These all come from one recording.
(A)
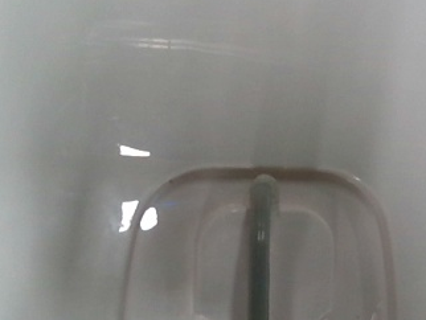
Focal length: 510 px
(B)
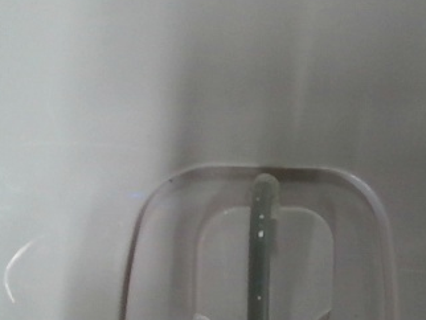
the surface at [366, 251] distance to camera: 0.212 meters.
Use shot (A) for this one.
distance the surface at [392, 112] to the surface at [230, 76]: 0.061 meters.
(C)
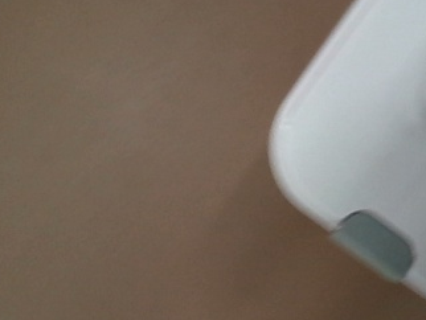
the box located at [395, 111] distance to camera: 0.362 meters.
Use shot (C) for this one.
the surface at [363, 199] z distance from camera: 0.370 meters.
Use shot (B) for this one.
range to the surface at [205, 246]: 0.203 meters.
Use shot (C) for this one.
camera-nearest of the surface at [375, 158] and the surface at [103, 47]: The surface at [375, 158].
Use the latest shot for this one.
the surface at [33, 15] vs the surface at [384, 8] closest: The surface at [384, 8].
